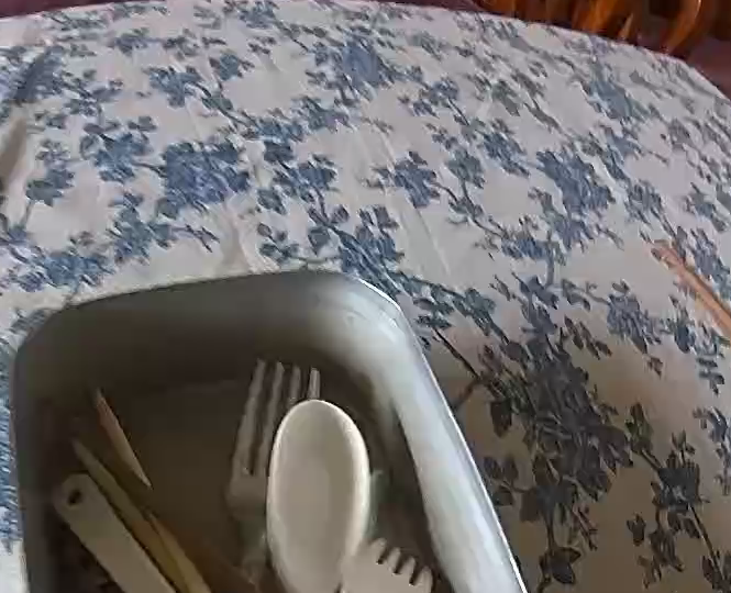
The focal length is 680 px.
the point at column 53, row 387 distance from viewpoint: 19 cm
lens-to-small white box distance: No small white box in this image
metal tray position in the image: column 462, row 454
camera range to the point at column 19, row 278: 27 cm
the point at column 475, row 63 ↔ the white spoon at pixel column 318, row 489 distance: 44 cm
